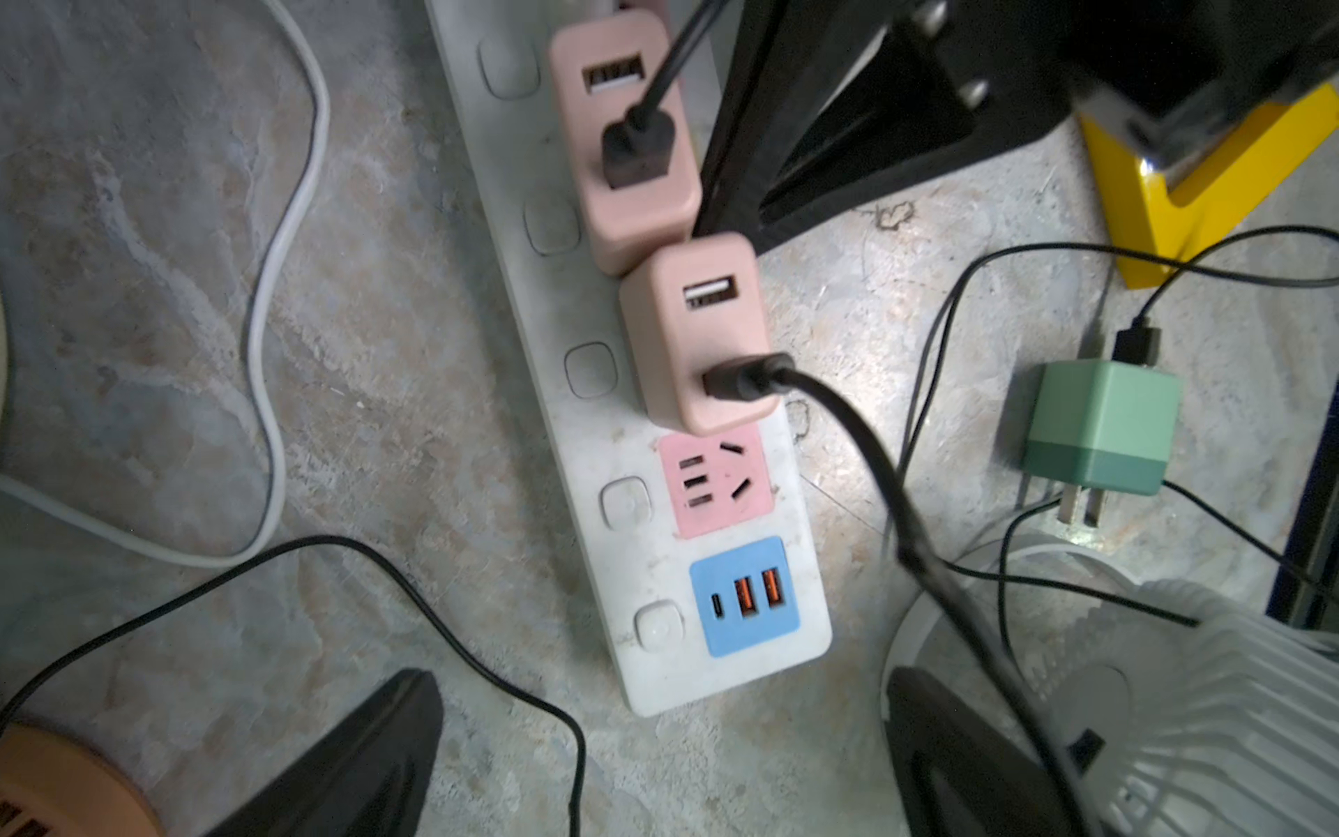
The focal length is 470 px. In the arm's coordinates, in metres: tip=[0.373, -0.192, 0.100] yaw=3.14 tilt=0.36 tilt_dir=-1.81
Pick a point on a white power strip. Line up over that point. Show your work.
White power strip: pixel (681, 588)
Spot straight below the gripper: (646, 565)
Error right in the image: about 0.011 m
Error up in the image: about -0.008 m
Image right, in the arm's axes = (cos(yaw), sin(yaw)) = (cos(3.14), sin(3.14)) = (-1.000, 0.002)
Image up, in the arm's axes = (-sin(yaw), cos(yaw)) = (-0.002, -1.000)
Move = error right * image right + error up * image up = 0.011 * (-1.000, 0.002) + (-0.008) * (-0.002, -1.000) = (-0.011, 0.008) m
Goal = tip + move = (0.373, -0.192) + (-0.011, 0.008) = (0.362, -0.184) m
Distance to move = sqrt((-0.011)^2 + 0.008^2) = 0.014 m
Lined up to begin with (within 0.02 m)? 0.014 < 0.02, so yes
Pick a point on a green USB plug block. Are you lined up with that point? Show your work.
Green USB plug block: pixel (1104, 416)
Spot straight below the gripper: (646, 565)
Error right in the image: about 0.176 m
Error up in the image: about 0.042 m
Image right, in the arm's axes = (cos(yaw), sin(yaw)) = (cos(3.14), sin(3.14)) = (-1.000, 0.002)
Image up, in the arm's axes = (-sin(yaw), cos(yaw)) = (-0.002, -1.000)
Move = error right * image right + error up * image up = 0.176 * (-1.000, 0.002) + 0.042 * (-0.002, -1.000) = (-0.176, -0.042) m
Goal = tip + move = (0.373, -0.192) + (-0.176, -0.042) = (0.197, -0.234) m
Distance to move = sqrt((-0.176)^2 + (-0.042)^2) = 0.181 m
Lined up (within 0.02 m)? 0.181 >= 0.02, so no
